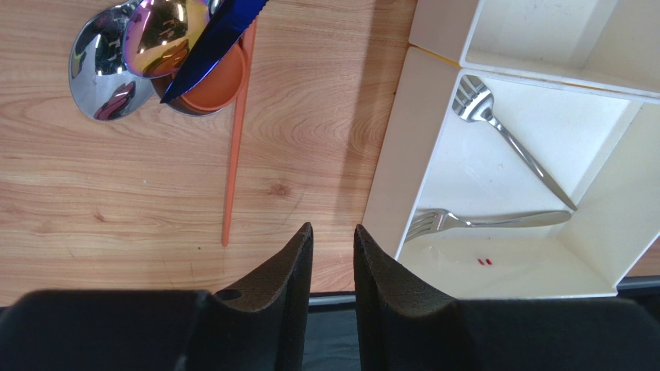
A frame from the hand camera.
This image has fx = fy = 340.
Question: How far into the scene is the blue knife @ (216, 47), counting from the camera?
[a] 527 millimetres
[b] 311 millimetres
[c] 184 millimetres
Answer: [c] 184 millimetres

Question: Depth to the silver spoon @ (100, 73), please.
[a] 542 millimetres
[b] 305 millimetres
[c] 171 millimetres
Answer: [c] 171 millimetres

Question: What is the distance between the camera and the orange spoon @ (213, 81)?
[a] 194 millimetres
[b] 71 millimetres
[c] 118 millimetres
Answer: [a] 194 millimetres

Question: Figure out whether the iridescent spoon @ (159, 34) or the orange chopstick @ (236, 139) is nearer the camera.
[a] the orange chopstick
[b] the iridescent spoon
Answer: [b] the iridescent spoon

